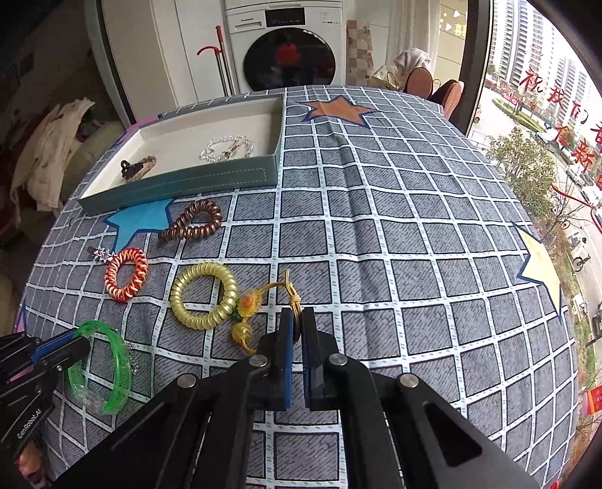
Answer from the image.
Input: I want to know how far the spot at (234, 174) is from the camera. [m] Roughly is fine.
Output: 0.21 m
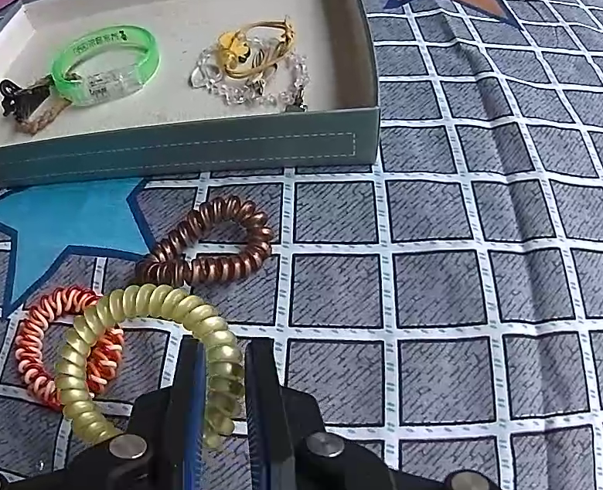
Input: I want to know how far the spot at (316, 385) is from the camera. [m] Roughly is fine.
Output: 0.17 m
